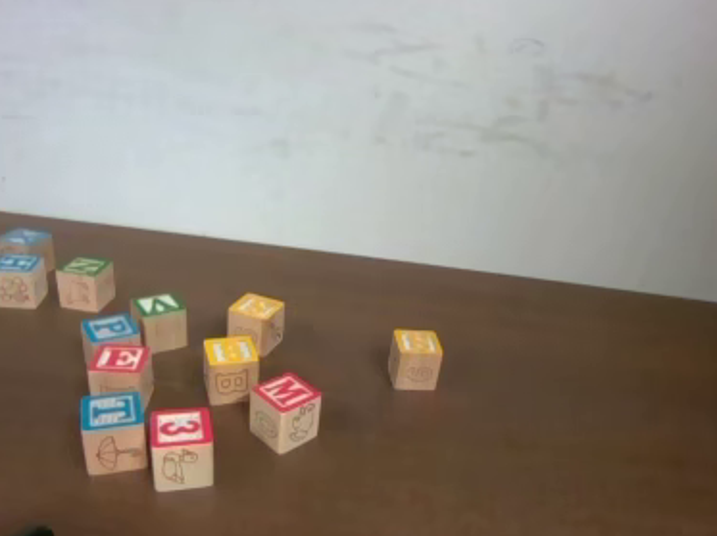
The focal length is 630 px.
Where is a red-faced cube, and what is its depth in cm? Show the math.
Pixel: (179, 427)
Edge pixels: (179, 409), (183, 488)
Apparent size = √((183 - 179)² + (488 - 409)²) = 79 px
Real size ≈ 4.1 cm
Distance = focal length · real size / apparent size = 630 · 4.1 / 79 = 32.7 cm
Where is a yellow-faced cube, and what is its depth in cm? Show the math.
Pixel: (256, 312)
Edge pixels: (230, 322), (283, 327)
Apparent size = √((283 - 230)² + (327 - 322)²) = 53 px
Real size ≈ 3.9 cm
Distance = focal length · real size / apparent size = 630 · 3.9 / 53 = 46.4 cm
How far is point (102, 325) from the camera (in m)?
0.40
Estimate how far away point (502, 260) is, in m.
0.62
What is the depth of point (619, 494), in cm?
36.8
